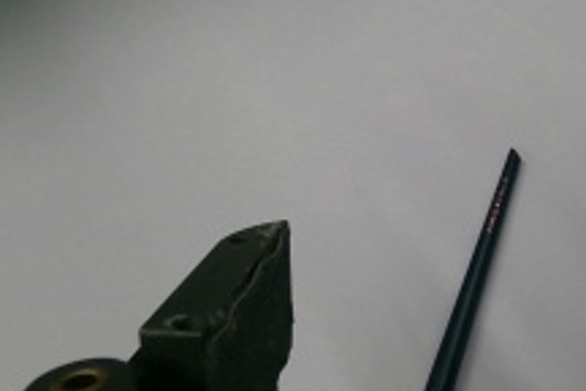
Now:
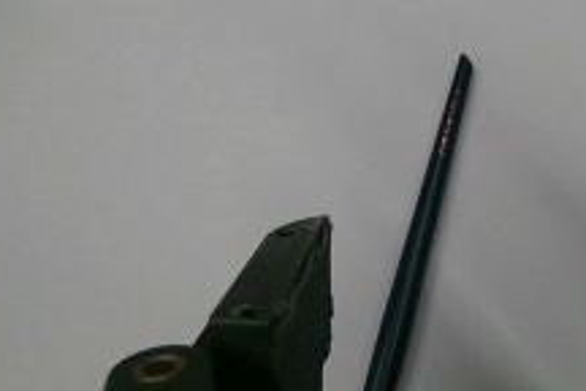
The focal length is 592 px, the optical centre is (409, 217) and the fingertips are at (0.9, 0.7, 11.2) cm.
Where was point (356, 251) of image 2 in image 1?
[406, 317]
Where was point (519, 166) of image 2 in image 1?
[569, 240]
